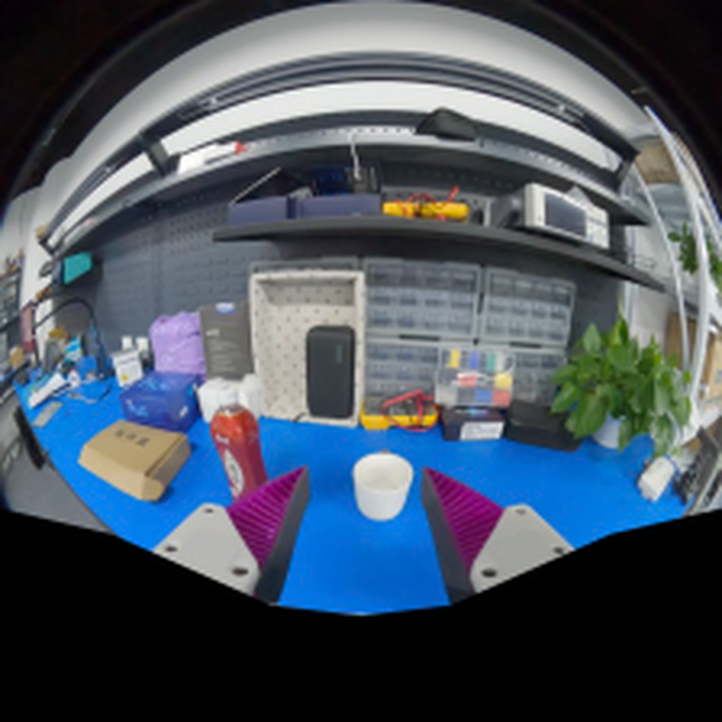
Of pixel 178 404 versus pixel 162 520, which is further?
pixel 178 404

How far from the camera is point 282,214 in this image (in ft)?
1.73

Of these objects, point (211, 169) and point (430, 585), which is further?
point (211, 169)

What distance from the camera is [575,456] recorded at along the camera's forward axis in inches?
19.35

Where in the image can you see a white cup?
(385, 485)

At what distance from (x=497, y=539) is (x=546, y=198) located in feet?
1.74

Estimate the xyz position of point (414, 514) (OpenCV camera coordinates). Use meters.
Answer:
(0.083, 0.250, 0.402)

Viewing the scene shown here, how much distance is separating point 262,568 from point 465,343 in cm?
66.7

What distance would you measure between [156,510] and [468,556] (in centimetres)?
52.0

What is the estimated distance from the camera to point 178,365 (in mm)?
672

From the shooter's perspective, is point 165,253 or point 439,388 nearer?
point 439,388

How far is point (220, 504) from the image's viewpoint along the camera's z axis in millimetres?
392

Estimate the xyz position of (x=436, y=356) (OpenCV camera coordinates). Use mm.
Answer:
(183, -8, 681)

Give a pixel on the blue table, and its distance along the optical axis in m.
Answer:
(517,462), 0.506 m

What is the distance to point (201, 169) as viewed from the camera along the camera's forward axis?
53.4 cm

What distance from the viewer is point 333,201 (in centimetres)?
54.9

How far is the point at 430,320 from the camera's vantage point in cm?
65.2

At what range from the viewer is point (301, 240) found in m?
0.78

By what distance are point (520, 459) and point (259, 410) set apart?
62.5cm
